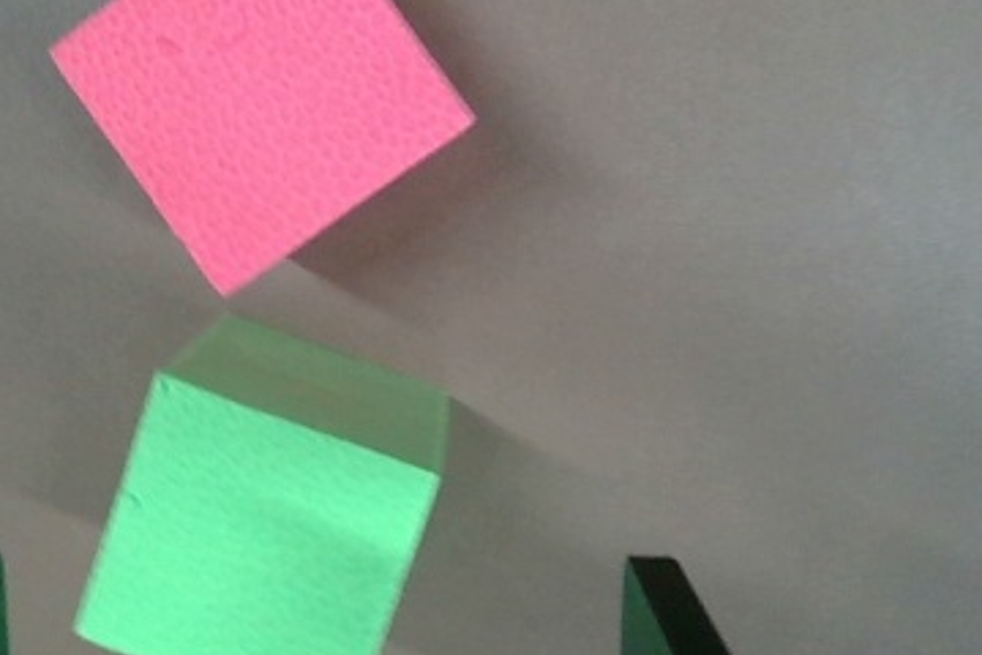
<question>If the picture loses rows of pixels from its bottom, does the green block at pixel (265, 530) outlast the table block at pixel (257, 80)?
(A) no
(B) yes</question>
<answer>(A)</answer>
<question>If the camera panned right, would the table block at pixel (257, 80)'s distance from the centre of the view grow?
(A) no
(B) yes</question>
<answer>(B)</answer>
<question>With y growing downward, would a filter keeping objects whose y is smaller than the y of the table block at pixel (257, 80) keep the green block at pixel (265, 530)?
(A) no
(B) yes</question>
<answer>(A)</answer>
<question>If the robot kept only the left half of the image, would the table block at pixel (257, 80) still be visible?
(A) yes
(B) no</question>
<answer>(A)</answer>
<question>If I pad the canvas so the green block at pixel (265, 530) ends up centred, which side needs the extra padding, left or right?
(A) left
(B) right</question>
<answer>(A)</answer>
